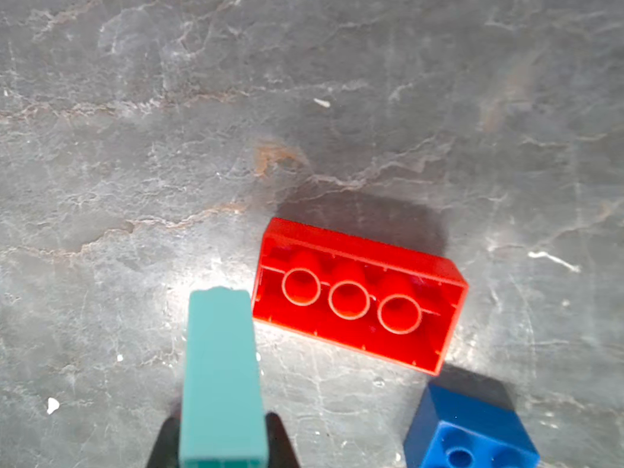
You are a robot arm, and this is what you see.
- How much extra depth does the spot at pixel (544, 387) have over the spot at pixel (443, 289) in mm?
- 32mm, approximately.
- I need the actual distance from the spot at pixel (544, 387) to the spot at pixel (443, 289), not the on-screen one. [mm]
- About 63mm apart.
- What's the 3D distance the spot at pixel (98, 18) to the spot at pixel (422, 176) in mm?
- I'd say 134mm.
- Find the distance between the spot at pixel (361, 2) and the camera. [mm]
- Roughly 133mm from the viewpoint.
